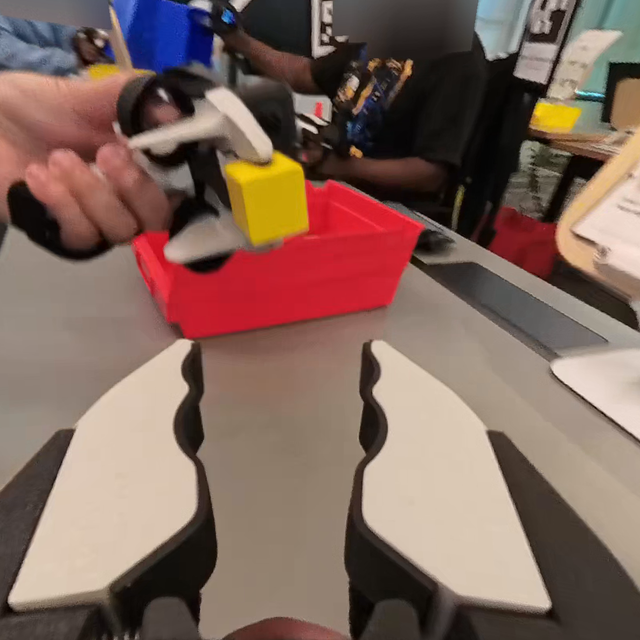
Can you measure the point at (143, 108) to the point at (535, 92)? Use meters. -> 1.082
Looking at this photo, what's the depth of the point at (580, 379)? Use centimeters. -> 46.6
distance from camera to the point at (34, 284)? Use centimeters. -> 50.0
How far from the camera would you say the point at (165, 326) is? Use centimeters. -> 45.7
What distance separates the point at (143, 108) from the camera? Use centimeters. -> 23.7
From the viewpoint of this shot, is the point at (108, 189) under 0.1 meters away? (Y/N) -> N
